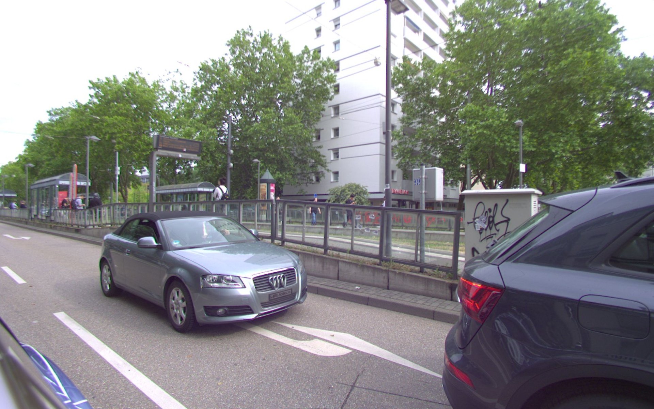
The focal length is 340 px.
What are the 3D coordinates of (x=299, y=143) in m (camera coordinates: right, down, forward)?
(-2.64, -6.89, 40.36)

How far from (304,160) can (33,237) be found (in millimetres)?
26809

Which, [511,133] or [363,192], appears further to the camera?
[363,192]

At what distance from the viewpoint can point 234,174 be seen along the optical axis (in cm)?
4087

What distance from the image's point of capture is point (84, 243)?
13979 millimetres

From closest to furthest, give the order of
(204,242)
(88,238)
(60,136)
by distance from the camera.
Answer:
1. (204,242)
2. (88,238)
3. (60,136)

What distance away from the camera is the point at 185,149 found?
12257mm

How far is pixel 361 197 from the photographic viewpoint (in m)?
34.1

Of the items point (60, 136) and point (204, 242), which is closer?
point (204, 242)

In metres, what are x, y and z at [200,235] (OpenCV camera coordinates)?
(-2.06, 0.53, 5.80)

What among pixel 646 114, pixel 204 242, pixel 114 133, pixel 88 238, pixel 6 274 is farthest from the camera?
pixel 114 133

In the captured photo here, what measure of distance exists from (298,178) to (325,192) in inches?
212

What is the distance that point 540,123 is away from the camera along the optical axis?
2539cm

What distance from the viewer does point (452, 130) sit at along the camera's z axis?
33224 mm

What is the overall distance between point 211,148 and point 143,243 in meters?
33.6

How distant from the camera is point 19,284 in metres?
6.80

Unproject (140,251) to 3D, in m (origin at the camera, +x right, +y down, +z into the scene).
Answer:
(-2.49, 0.64, 4.67)

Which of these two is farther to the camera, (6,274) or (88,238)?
(88,238)

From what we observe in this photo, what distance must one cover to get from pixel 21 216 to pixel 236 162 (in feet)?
65.9

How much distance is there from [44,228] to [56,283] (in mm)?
19748

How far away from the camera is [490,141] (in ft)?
84.3

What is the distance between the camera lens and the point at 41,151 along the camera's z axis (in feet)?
229

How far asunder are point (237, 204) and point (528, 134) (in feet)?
80.6
